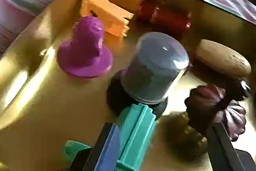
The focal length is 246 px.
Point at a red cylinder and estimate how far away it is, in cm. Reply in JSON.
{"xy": [166, 18], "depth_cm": 31.3}
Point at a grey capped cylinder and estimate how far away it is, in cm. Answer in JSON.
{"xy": [154, 70], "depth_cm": 17.9}
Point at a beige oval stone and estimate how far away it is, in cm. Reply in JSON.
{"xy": [224, 58], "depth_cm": 28.8}
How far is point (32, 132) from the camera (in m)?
0.172
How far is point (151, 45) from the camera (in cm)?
18.7
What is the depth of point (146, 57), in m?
0.180
